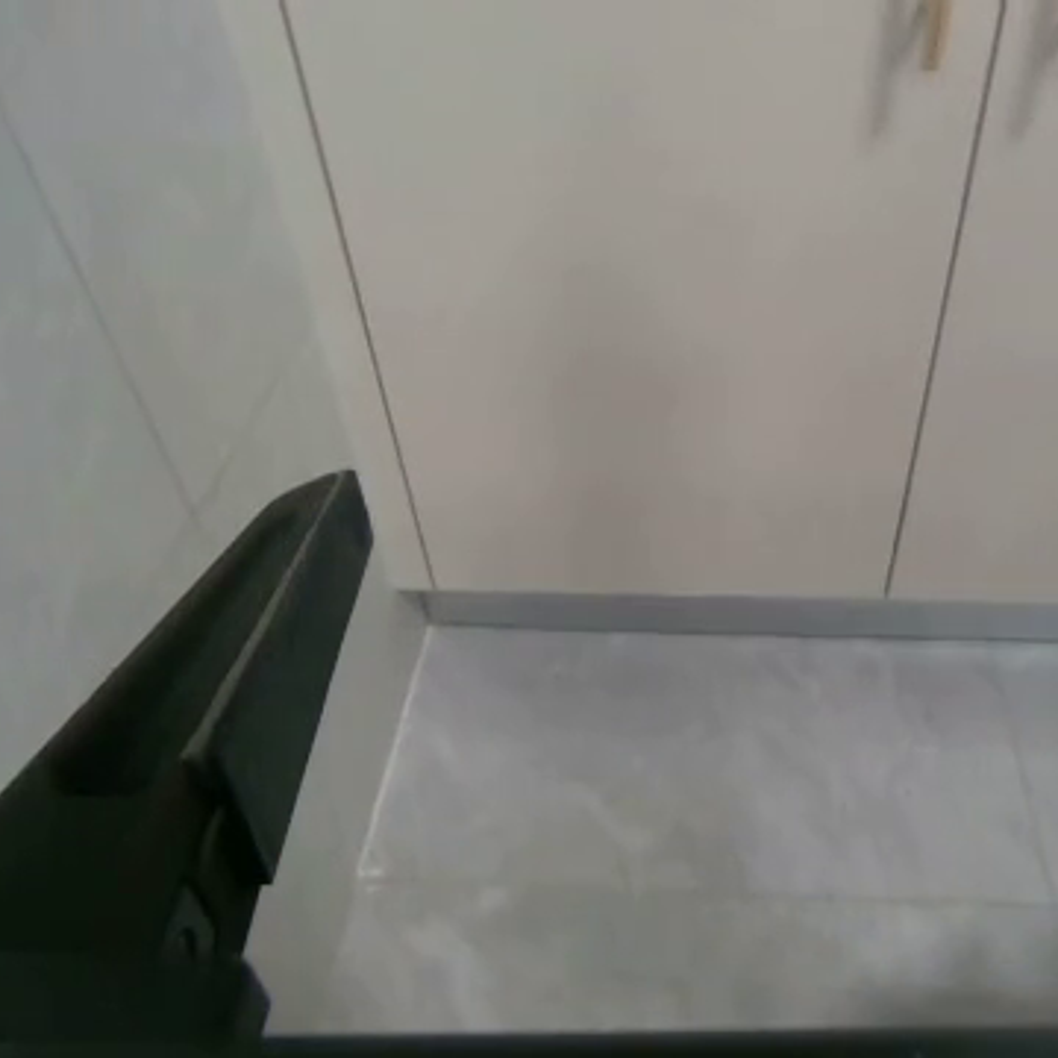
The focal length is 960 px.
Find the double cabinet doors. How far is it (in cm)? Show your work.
Location: (692, 265)
Endpoints: (362, 298), (941, 298)
Apparent span = 941 − 362 = 579 px
Real span ≈ 37.0 cm
Distance = focal length × real span / apparent span = 960 × 37.0 / 579 = 61.3 cm
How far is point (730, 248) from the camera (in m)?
0.587
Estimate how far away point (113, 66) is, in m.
0.436
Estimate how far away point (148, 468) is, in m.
0.476
